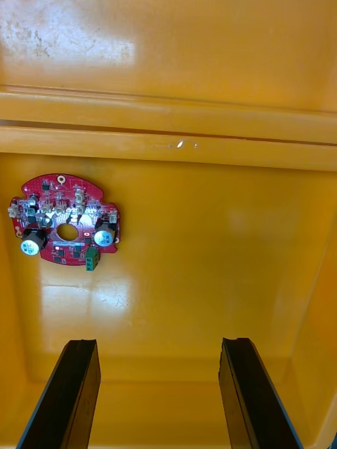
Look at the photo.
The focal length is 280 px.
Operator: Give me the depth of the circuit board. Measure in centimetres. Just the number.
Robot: 22.5
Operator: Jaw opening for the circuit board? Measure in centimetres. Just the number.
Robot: 9.0
